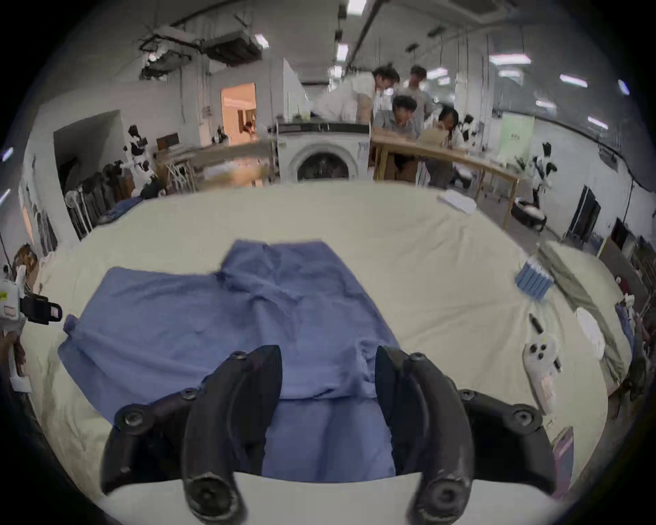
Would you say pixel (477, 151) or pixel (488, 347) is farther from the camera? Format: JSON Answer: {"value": "pixel (477, 151)"}
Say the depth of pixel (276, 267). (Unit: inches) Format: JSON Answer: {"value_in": 10.6}
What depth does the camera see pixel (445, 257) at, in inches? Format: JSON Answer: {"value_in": 14.6}
